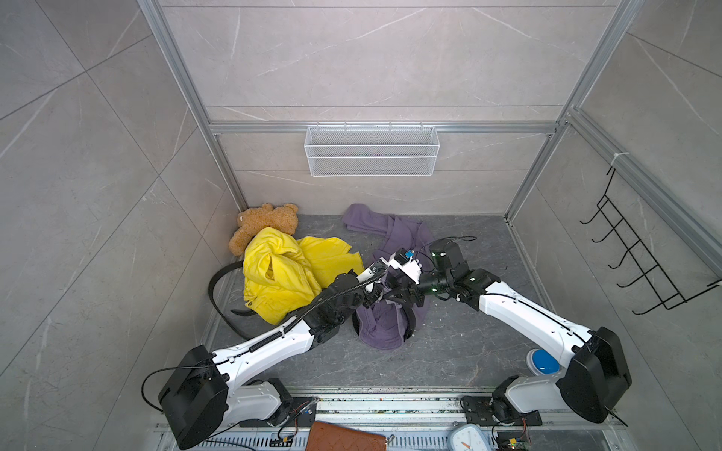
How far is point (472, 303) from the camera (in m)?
0.587
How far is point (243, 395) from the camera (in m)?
0.537
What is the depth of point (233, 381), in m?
0.430
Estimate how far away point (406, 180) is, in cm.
112.9
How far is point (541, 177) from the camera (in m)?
1.072
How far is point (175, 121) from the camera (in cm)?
81.4
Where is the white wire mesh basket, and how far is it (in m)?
(336, 156), 0.951 m
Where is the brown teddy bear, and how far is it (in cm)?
(285, 218), 108.8 cm
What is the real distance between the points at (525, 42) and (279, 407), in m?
1.142
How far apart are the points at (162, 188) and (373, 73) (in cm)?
68.4
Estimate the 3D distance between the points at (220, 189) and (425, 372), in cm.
97.5
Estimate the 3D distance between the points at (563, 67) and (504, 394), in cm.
92.4
